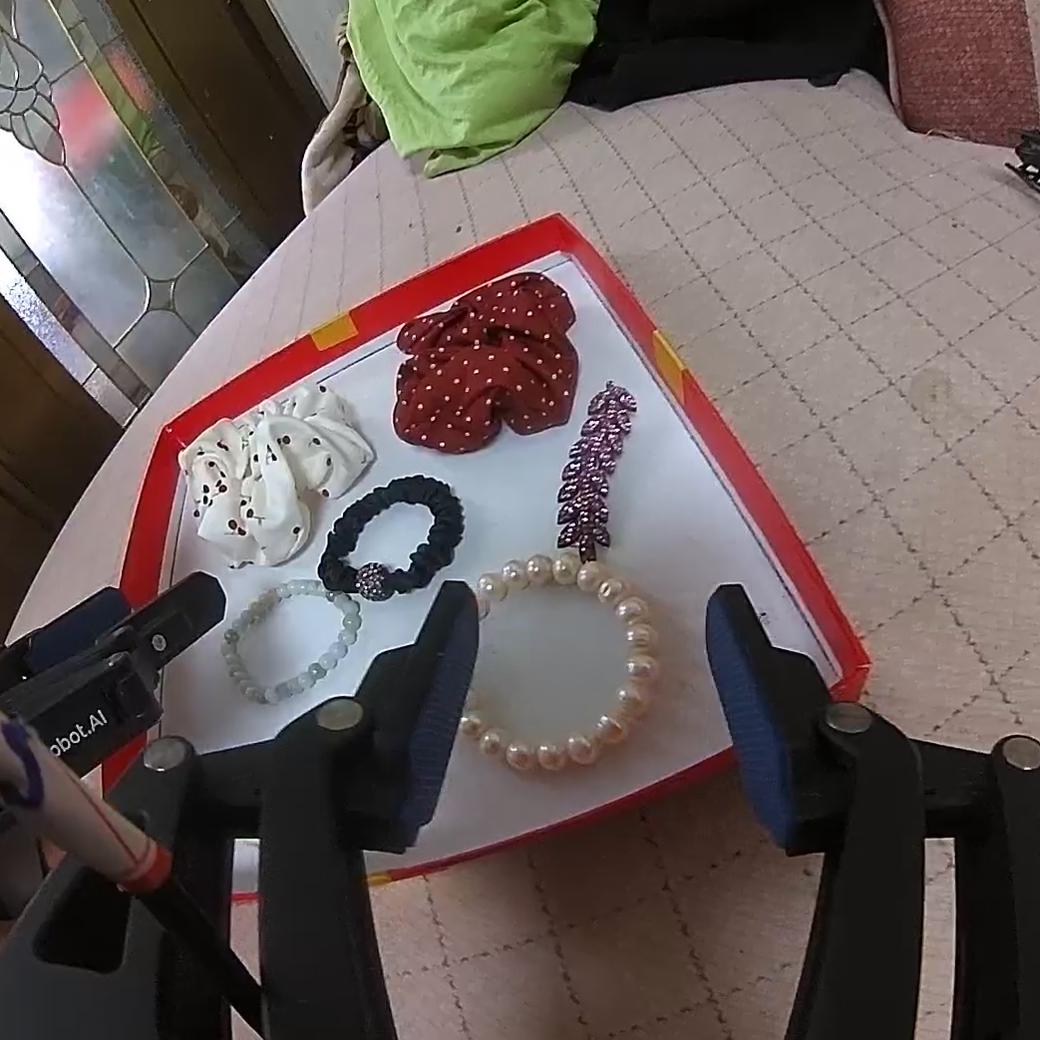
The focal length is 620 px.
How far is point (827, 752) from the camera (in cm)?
7.1
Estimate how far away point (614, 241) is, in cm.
31.8
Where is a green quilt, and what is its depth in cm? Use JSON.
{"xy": [431, 0], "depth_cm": 37.2}
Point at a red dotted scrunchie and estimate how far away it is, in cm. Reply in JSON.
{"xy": [492, 360], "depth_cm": 22.0}
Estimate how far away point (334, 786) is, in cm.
6.3
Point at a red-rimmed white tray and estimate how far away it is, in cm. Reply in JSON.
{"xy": [697, 518], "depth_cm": 19.2}
